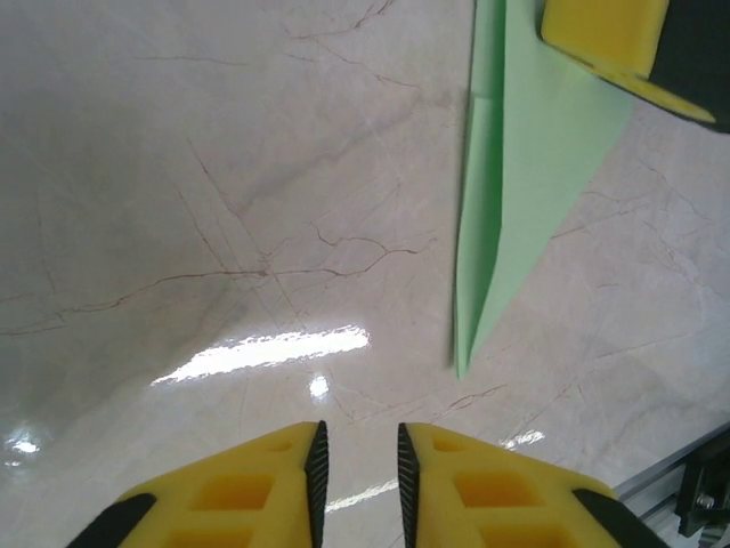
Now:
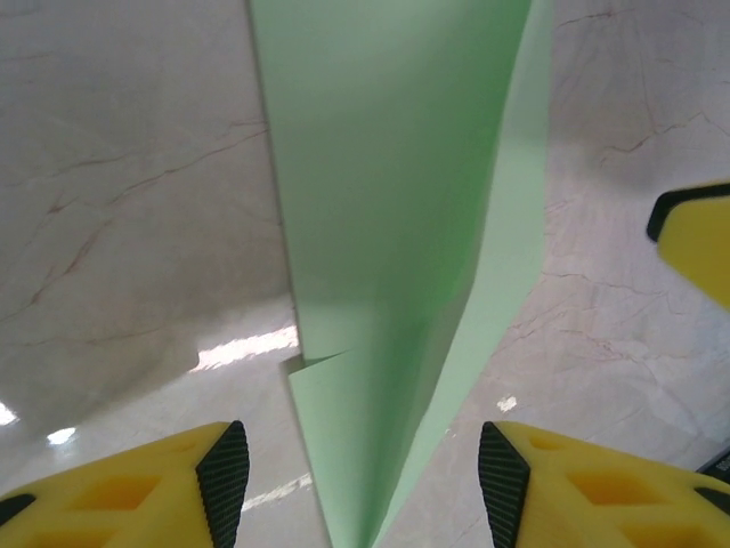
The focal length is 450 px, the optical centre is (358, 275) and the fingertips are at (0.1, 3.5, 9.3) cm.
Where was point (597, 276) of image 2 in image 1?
[671, 181]
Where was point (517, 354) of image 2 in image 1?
[615, 228]
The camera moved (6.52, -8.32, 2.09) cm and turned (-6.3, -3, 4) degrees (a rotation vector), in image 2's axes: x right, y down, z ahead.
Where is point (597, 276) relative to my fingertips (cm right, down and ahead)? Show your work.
Same point in image 1: (671, 181)
Lens distortion: small
Without the rotation = (671, 181) rotated by (6.3, 3, -4) degrees = (709, 99)
Shift in y = 99 - 276 = -177 px
Pixels from centre = 99 - 275 = -176 px
Depth = (focal length * move down - pixels from centre * move ahead) / shift = (450 * (-8.32) - (-176) * 2.09) / (-177) = (-3744 - (-367.84)) / (-177) = -3376.16 / (-177) = 19.1 cm
Right of the camera = (x - centre x) * depth / focal length = (597 - 358) * 19.1 / 450 = 10.1 cm
Down from the camera = (y - centre y) * depth / focal length = (276 - 275) * 19.1 / 450 = 0.0 cm
From the fingertips = (right, down, depth) - fingertips = (10.1, 0.0, 19.1) - (0.1, 3.5, 9.3) = (10.0, -3.5, 9.8) cm
Would closing now pinch that exact spot? no
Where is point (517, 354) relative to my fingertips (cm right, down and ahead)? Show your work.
Same point in image 1: (615, 228)
Lens distortion: small
Without the rotation = (615, 228) rotated by (6.3, 3, -4) degrees = (647, 155)
Shift in y = 155 - 354 = -199 px
Pixels from centre = 155 - 275 = -120 px
Depth = (focal length * move down - pixels from centre * move ahead) / shift = (450 * (-8.32) - (-120) * 2.09) / (-199) = (-3744 - (-250.8)) / (-199) = -3493.2 / (-199) = 17.6 cm
Right of the camera = (x - centre x) * depth / focal length = (517 - 358) * 17.6 / 450 = 6.2 cm
Down from the camera = (y - centre y) * depth / focal length = (354 - 275) * 17.6 / 450 = 3.1 cm
From the fingertips = (right, down, depth) - fingertips = (6.2, 3.1, 17.6) - (0.1, 3.5, 9.3) = (6.1, -0.4, 8.3) cm
Would closing now pinch that exact spot? no
